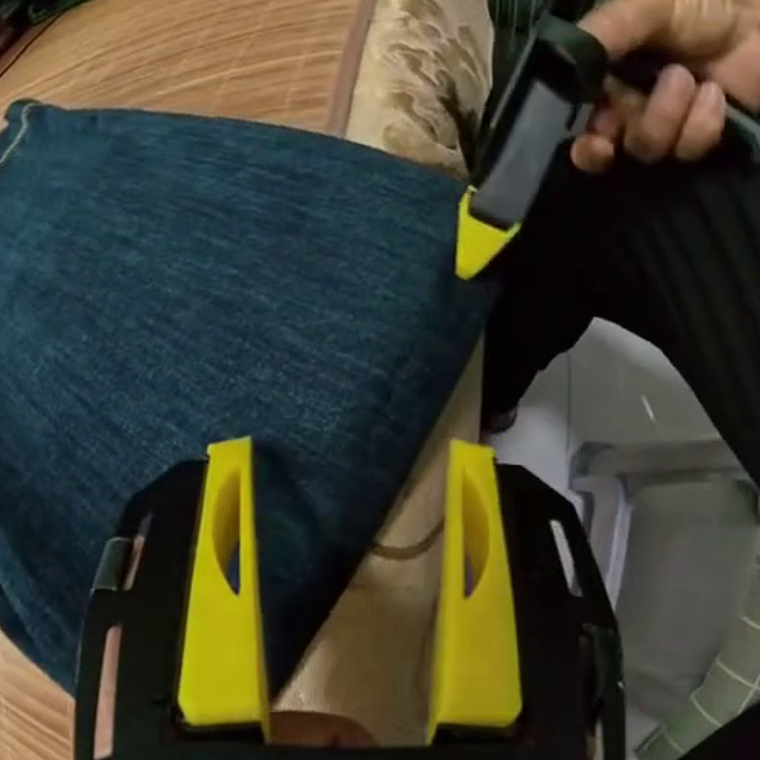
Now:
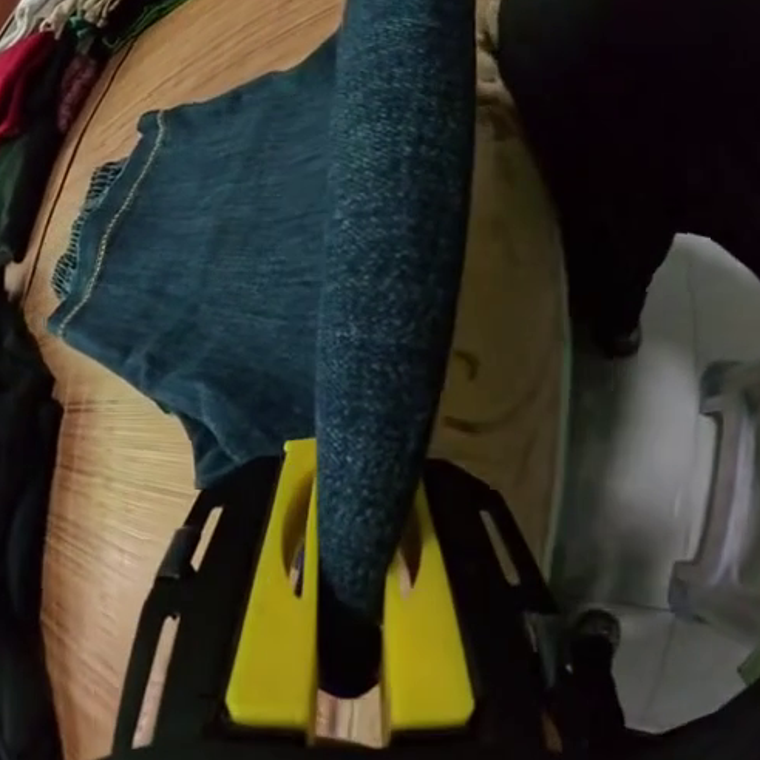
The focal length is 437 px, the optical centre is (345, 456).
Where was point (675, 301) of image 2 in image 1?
[552, 383]
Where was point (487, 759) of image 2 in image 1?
on the gripper
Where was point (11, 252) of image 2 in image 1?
out of view
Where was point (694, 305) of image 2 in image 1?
[569, 387]
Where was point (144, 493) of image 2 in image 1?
out of view
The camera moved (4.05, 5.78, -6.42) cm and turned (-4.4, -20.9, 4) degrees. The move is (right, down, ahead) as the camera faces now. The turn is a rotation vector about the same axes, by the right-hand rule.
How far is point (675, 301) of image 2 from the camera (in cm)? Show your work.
Same point in image 1: (552, 383)
Lens distortion: too large to triangulate
Estimated depth: about 73.4 cm
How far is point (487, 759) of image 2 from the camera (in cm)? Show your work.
Same point in image 1: it moves with the camera, so can't triangulate
Estimated depth: about 4.9 cm
